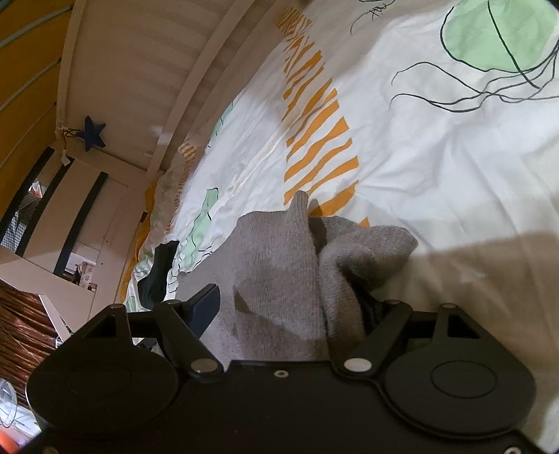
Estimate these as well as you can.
Along the viewing direction, how far away is the surface at <261, 121>? Report lengths in centimeters. Answer in JSON.
Answer: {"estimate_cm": 47}
Verify: the surface at <315, 144> has smaller depth from the camera than the surface at <327, 365>. Answer in JSON.
Answer: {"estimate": false}
Measure the surface at <390, 286> to the surface at <315, 144>, straight line. Report lengths in centimeters. Answer in JSON.
Answer: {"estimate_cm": 18}
Please compare the surface at <247, 40> and the surface at <484, 282> and say which is nearer to the camera. Answer in JSON.
Answer: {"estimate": "surface at <484, 282>"}
If you measured from the camera, would the surface at <343, 93> or the surface at <390, 286> be closer? Answer in JSON.
Answer: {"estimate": "surface at <390, 286>"}
What's the distance between the surface at <484, 282> and the surface at <247, 40>? Report lengths in centimeters. Answer in JSON.
Answer: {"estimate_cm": 117}
